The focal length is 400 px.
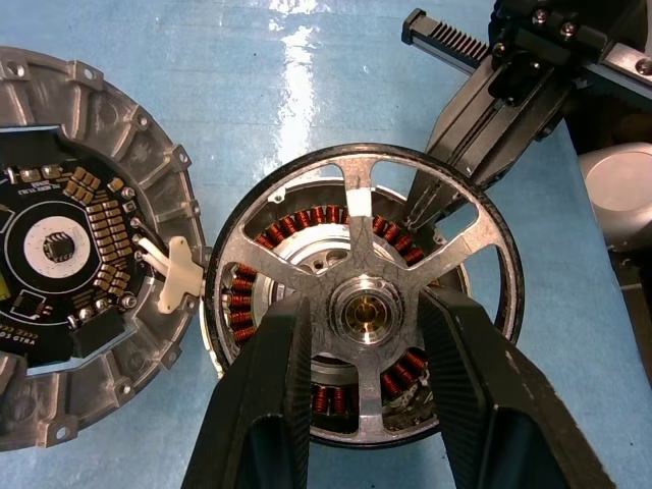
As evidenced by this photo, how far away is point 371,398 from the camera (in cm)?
10.1

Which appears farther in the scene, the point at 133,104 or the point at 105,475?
the point at 105,475

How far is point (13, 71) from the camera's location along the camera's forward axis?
0.099 m

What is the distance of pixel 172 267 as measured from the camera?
135 millimetres

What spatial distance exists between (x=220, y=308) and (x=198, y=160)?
0.378 feet

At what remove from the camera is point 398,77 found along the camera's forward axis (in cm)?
22.4

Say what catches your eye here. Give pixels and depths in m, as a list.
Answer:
- white connector (178, 287): 0.137 m
- lid (72, 256): 0.116 m
- spoked rotor (364, 307): 0.097 m

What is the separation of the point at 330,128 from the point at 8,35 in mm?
190

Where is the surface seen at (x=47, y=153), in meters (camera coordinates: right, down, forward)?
(-0.078, -0.026, 0.110)

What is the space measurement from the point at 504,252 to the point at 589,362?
0.117 m

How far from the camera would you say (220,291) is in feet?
0.357

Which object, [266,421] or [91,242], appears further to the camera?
[91,242]

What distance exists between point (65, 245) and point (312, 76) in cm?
15.8

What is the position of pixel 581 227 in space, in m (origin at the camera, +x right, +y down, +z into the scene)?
(0.127, -0.010, 0.199)

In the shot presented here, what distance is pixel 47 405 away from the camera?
10.3 cm

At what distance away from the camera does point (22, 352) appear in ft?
0.339

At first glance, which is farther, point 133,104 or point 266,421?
point 133,104

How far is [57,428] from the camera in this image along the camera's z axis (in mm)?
102
